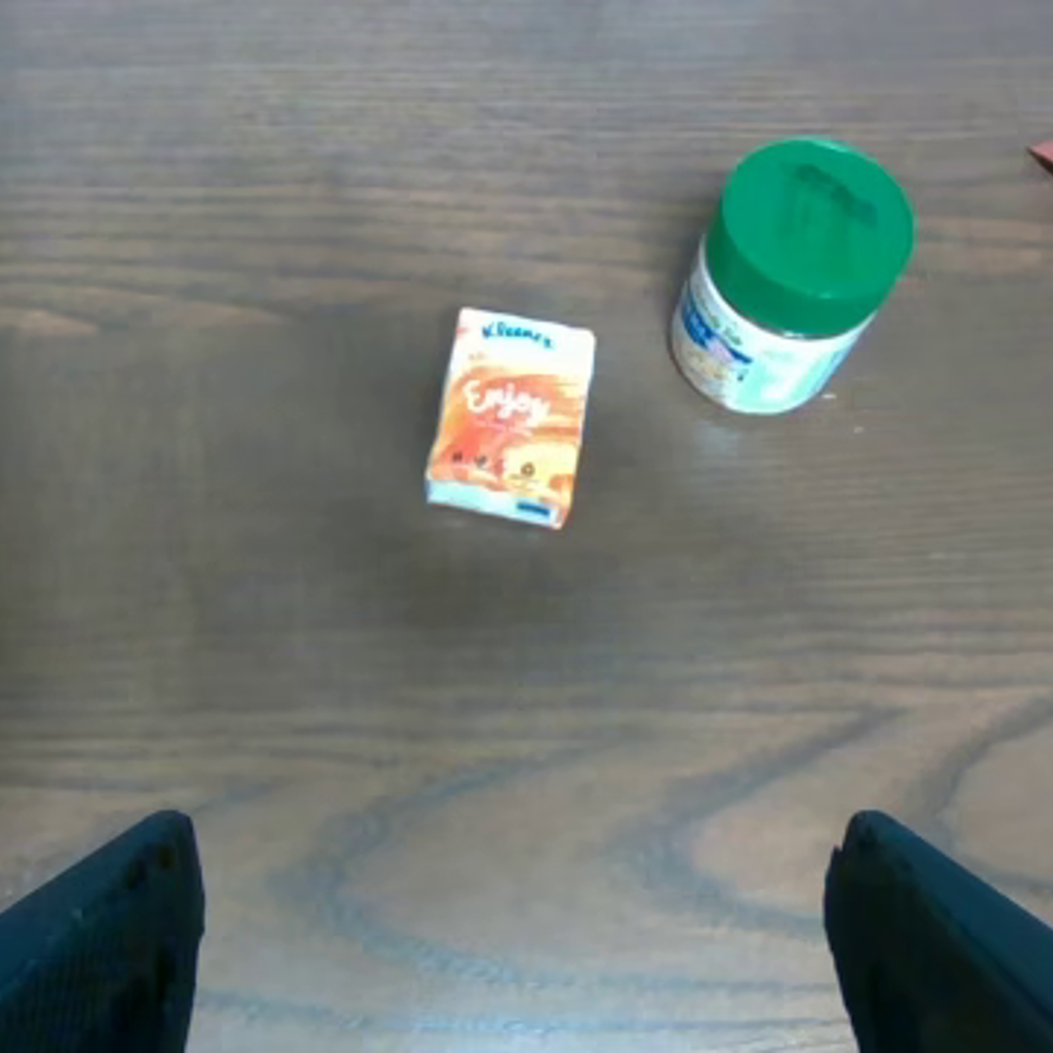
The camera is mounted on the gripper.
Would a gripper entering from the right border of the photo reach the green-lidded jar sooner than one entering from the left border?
yes
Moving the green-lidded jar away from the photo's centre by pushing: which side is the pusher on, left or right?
left
